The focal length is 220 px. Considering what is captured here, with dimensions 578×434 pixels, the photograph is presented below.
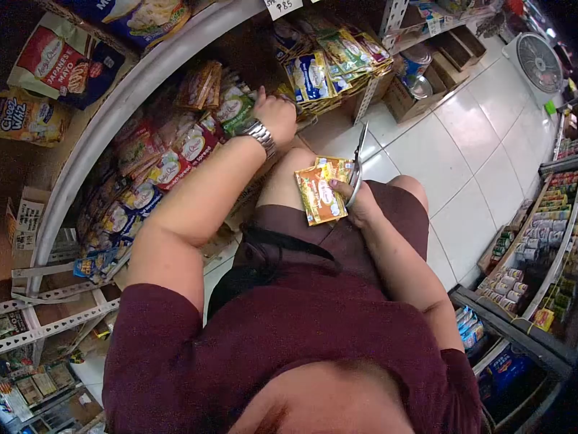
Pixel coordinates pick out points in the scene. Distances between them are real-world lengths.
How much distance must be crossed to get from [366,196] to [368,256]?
113 mm

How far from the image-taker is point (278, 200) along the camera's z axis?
46.3 cm

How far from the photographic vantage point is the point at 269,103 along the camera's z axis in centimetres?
35.0

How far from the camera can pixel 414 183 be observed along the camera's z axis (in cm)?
44.2

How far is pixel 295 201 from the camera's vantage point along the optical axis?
0.446 meters

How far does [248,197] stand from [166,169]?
0.632 ft

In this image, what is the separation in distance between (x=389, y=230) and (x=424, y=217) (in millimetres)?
137

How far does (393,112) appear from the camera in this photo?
0.860 metres

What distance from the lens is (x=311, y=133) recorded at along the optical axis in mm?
923

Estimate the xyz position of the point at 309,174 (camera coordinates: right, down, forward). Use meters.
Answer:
(0.040, -0.080, 0.414)

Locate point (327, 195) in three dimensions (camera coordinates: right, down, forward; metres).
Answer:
(0.073, -0.040, 0.410)

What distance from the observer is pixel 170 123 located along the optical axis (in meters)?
0.369

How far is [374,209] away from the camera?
15.59 inches

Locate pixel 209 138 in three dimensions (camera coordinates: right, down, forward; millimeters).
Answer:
(-160, -161, 410)

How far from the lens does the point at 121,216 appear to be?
17.24 inches
